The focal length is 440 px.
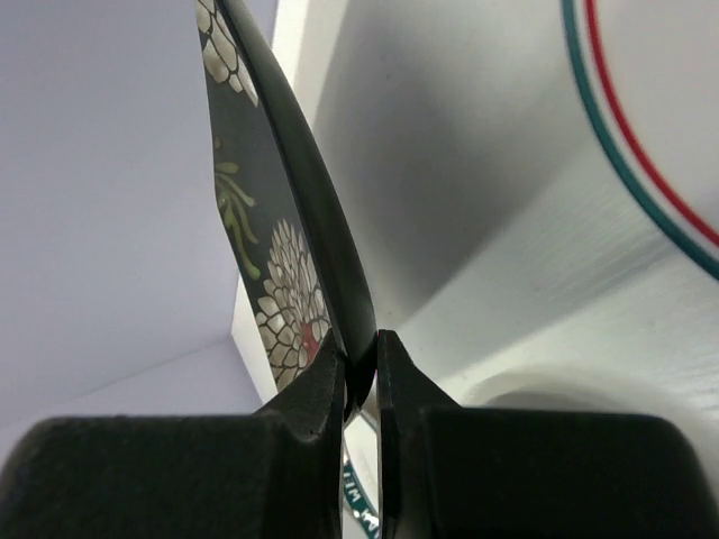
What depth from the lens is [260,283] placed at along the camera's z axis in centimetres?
22.0

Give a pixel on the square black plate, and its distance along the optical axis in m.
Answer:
[265, 258], 0.205 m

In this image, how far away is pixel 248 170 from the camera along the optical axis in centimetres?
18.1

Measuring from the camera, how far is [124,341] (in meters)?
0.703

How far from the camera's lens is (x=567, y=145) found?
15.7 cm

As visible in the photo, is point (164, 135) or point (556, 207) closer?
point (556, 207)

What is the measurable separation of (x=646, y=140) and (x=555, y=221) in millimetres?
44

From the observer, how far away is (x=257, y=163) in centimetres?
17.1

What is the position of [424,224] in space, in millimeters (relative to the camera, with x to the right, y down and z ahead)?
(33, -27, 244)

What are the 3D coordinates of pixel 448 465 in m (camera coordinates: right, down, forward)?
(0.006, 0.014, 0.032)

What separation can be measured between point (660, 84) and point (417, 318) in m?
0.181

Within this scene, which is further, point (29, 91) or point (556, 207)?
point (29, 91)

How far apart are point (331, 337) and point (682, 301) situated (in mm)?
113

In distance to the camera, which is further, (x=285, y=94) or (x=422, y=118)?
(x=422, y=118)

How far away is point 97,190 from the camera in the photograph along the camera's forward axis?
0.393m

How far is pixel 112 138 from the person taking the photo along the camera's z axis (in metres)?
0.354

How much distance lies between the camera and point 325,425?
72mm

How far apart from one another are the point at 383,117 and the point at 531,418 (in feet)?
0.759
